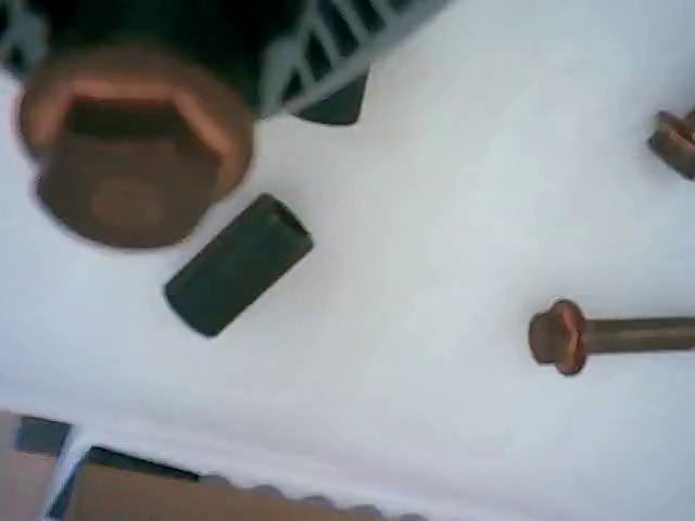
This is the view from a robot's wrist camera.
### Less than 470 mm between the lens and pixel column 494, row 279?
Yes

